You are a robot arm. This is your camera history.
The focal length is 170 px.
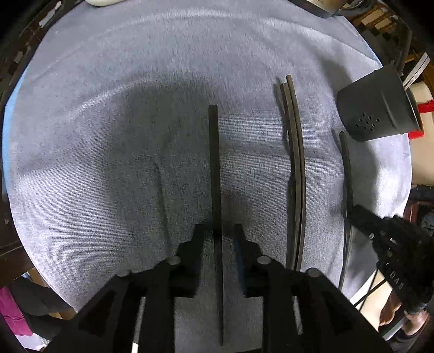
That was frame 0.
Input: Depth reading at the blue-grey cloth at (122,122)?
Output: 0.112 m
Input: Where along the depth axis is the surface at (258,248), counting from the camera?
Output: 0.090 m
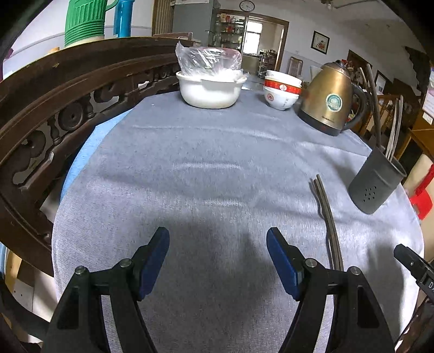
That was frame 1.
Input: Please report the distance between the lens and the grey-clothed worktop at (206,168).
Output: 0.226 m
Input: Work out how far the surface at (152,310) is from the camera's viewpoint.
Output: 0.103 m
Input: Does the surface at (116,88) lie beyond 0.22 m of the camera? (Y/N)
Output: Y
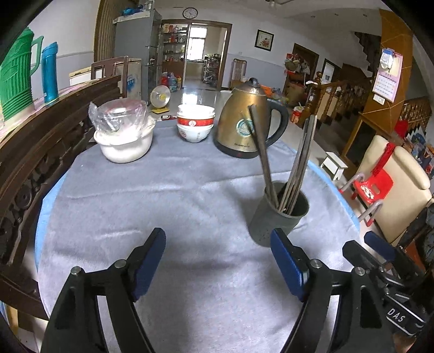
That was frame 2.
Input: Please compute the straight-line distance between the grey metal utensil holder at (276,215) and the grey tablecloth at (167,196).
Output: 0.227 m
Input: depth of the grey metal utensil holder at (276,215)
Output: 0.229 m
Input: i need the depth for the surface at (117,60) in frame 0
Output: 0.107 m
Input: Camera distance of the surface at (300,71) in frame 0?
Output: 0.134 m
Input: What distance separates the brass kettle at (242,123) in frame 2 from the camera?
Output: 0.425 m
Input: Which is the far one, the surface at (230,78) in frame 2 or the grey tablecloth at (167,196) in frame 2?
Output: the surface at (230,78) in frame 2
